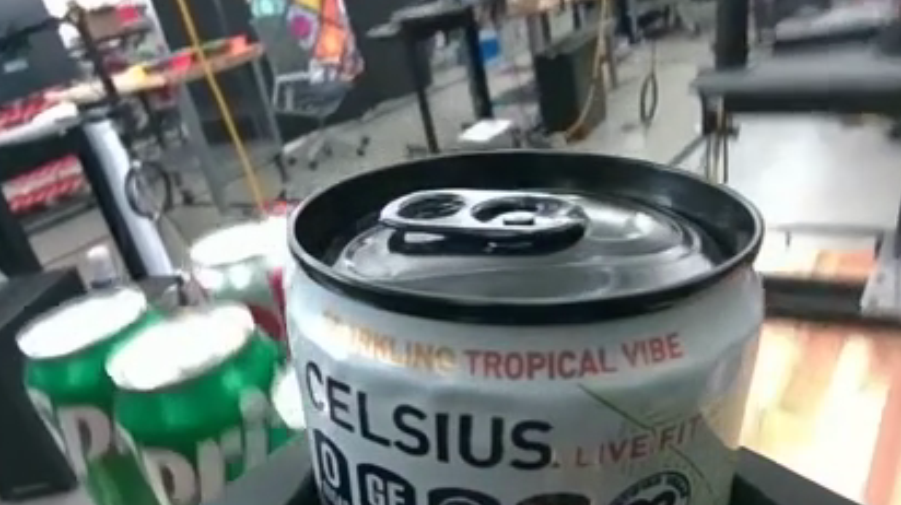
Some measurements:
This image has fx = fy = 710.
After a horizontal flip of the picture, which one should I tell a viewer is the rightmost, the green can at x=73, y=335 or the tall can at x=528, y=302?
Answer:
the green can
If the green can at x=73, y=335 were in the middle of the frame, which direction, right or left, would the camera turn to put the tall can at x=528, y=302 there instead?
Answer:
right
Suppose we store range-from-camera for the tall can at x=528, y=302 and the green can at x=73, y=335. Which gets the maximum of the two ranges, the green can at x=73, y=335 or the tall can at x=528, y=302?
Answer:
the green can
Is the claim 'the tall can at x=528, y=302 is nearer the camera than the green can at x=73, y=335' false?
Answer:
no
